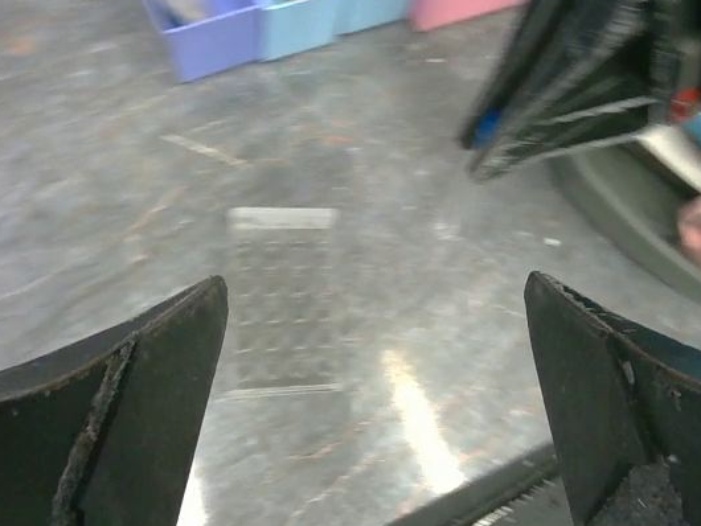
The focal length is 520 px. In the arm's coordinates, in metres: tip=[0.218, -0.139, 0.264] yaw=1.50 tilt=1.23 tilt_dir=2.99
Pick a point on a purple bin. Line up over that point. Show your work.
Purple bin: at (208, 46)
Going straight down, the gripper lands at: (300, 360)
Gap right in the picture ≈ -0.087 m
Gap up in the picture ≈ 0.229 m
Picture right, in the arm's axes = (cos(yaw), sin(yaw)) = (cos(1.50), sin(1.50)) = (0.071, 0.997)
Picture up, in the arm's axes = (-sin(yaw), cos(yaw)) = (-0.997, 0.071)
Move = gap right · picture right + gap up · picture up = -0.087 · (0.071, 0.997) + 0.229 · (-0.997, 0.071) = (-0.234, -0.070) m
Goal = tip + move = (0.218, -0.139) + (-0.234, -0.070) = (-0.016, -0.209) m
Length of the move = √((-0.234)² + (-0.070)²) = 0.244 m
Lined up before moving (within 0.02 m)? 0.244 ≥ 0.02, so no
